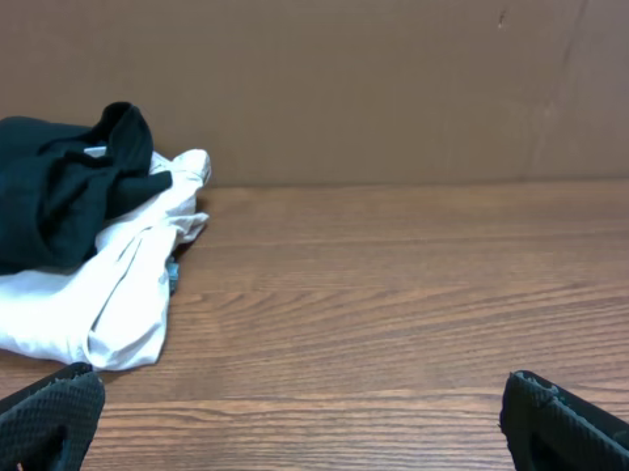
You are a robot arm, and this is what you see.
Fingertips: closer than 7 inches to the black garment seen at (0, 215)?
No

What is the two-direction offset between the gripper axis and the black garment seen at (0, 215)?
Left: 8.6 inches, down: 1.9 inches

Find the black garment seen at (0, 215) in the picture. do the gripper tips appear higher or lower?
Lower

